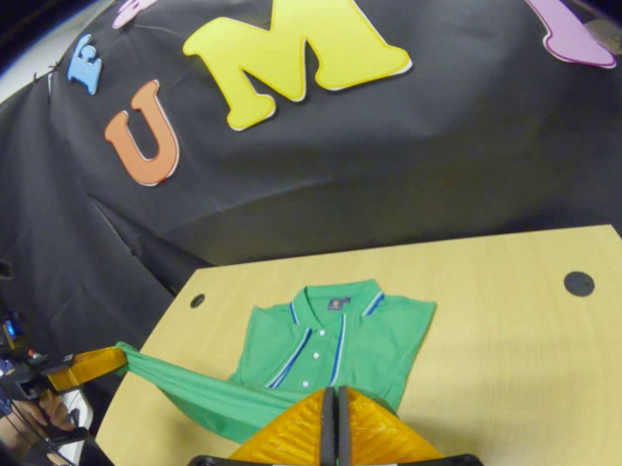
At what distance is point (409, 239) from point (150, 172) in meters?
0.669

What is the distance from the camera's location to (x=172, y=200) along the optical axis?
2.211 feet

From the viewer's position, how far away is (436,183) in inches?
16.78

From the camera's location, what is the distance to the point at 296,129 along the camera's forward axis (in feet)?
1.477

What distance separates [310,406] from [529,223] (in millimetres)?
519

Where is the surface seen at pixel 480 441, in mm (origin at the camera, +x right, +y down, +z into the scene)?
(185, 254, 173)

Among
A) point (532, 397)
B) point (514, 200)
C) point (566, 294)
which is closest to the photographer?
point (532, 397)

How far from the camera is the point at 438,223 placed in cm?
48.0

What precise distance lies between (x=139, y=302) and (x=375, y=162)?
960mm

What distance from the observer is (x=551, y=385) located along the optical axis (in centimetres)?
18.2

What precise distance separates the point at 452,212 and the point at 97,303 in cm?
119.2

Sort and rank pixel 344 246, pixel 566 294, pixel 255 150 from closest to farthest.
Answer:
pixel 566 294, pixel 255 150, pixel 344 246

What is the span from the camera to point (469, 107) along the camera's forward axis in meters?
0.314

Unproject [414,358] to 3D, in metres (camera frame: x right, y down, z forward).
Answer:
(0.139, 0.190, 0.318)

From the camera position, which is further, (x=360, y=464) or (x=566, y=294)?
(x=566, y=294)

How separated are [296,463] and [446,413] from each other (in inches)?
11.10

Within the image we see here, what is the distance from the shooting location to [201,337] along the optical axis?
55.0 cm

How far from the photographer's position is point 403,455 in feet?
0.196

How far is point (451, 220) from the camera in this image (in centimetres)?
46.6

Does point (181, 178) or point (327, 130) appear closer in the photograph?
point (327, 130)

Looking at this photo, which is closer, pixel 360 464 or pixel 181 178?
pixel 360 464

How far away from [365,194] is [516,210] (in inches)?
11.19

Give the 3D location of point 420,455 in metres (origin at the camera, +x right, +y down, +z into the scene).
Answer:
(0.036, 0.084, 0.058)
